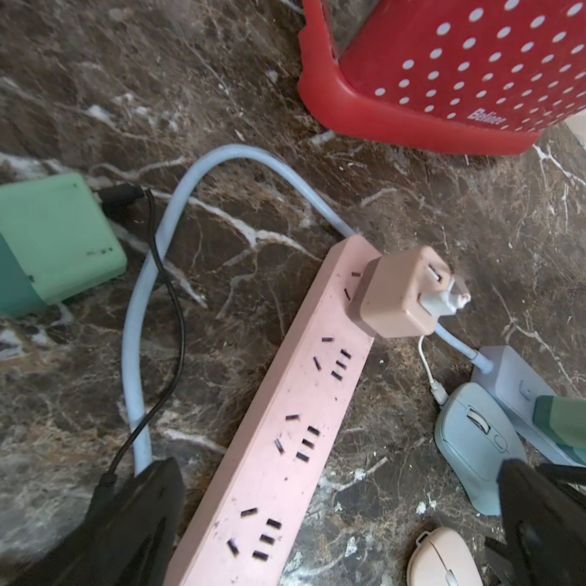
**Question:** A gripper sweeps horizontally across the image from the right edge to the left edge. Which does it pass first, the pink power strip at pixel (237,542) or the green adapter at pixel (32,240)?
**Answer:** the pink power strip

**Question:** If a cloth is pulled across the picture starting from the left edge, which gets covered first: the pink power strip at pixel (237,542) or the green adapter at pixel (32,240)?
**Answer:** the green adapter

